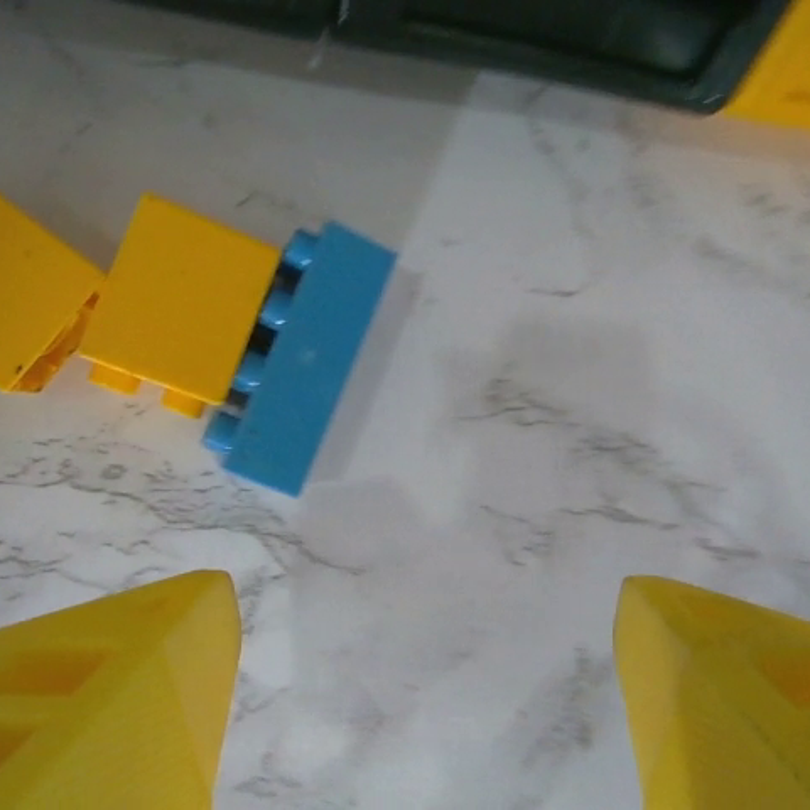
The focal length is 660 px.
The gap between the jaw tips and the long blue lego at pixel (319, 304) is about 3.3 inches.
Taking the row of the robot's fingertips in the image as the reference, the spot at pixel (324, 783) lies below it.
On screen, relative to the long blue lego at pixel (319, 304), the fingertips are lower.
